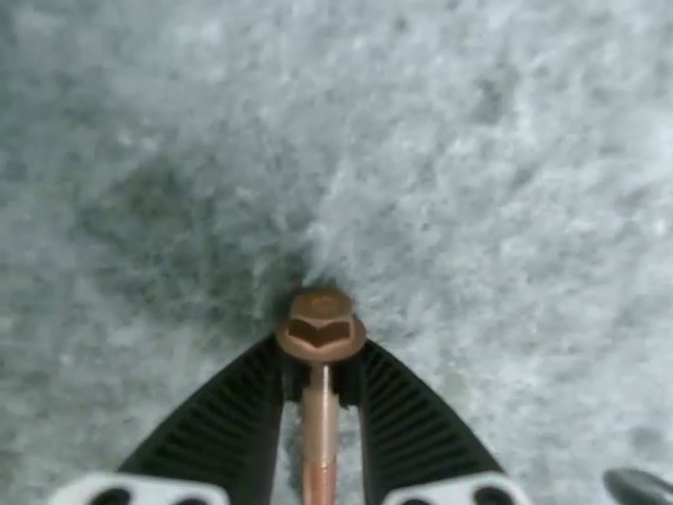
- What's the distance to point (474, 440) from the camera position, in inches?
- Approximately 3.4 in.
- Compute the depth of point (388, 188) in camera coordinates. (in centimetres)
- Estimated at 10.0 cm.
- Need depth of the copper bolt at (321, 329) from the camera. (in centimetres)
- The copper bolt at (321, 329) sits about 10.1 cm away.
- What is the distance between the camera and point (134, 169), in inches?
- Around 3.9 in.
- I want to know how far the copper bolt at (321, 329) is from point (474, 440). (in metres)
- Approximately 0.037 m.
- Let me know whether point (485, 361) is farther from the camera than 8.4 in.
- No
